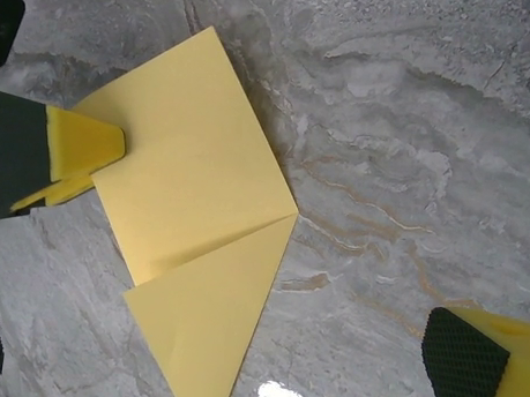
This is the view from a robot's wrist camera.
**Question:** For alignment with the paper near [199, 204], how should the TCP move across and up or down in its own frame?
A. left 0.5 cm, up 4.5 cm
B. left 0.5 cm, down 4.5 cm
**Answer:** B. left 0.5 cm, down 4.5 cm

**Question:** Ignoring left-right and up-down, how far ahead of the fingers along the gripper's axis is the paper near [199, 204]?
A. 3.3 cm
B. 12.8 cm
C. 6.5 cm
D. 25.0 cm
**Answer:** B. 12.8 cm

